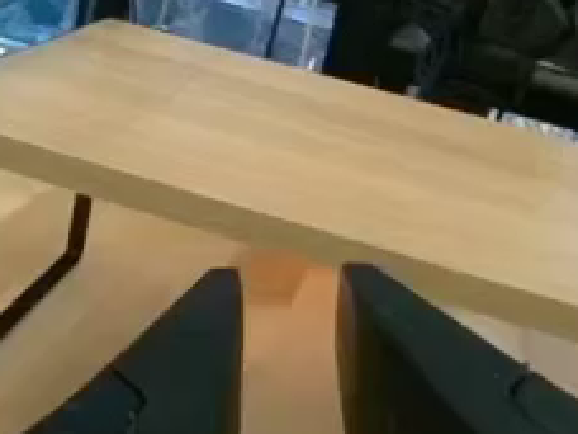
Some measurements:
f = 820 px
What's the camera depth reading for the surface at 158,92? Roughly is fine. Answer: about 331 millimeters
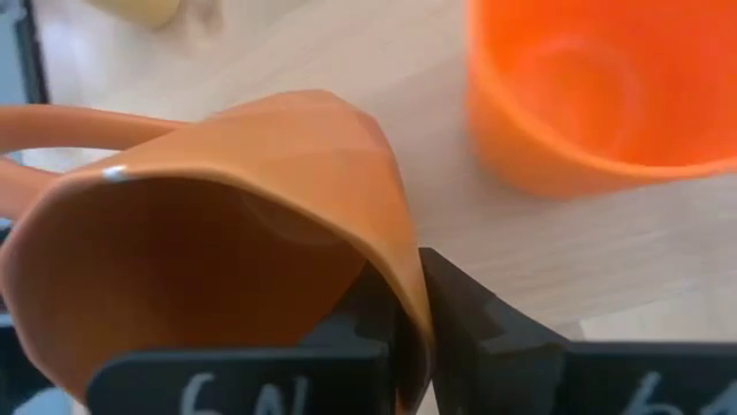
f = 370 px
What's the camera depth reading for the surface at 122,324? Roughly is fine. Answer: about 106 millimeters
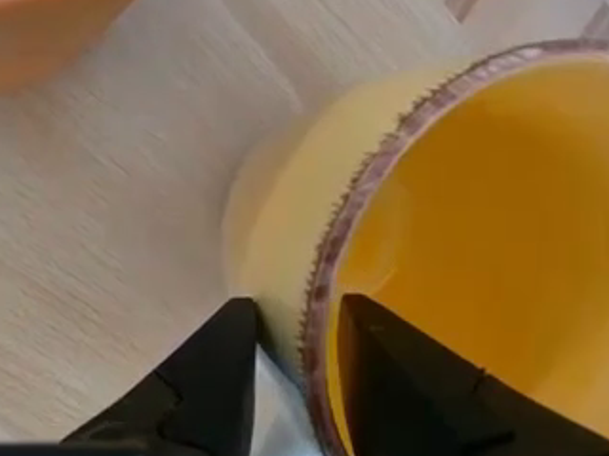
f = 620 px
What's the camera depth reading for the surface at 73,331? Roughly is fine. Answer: about 170 millimeters
